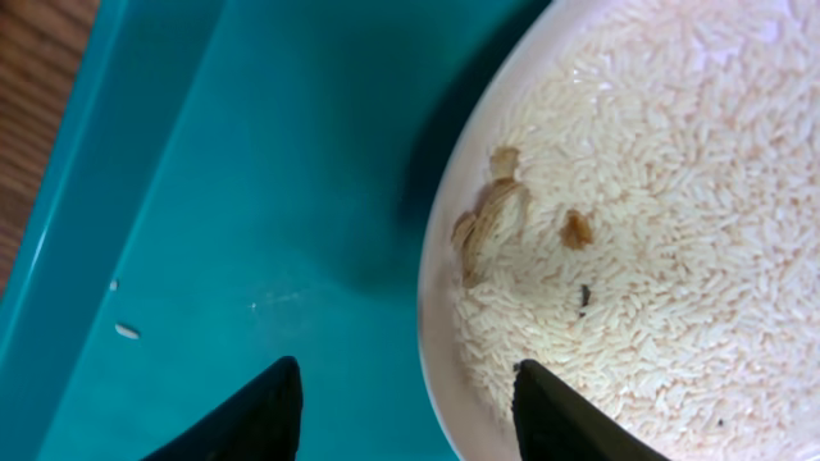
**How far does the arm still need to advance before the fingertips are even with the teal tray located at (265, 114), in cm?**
3.9 centimetres ahead.

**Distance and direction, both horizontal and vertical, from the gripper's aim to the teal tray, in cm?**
Translate 3.7 centimetres to the left and 5.3 centimetres up.

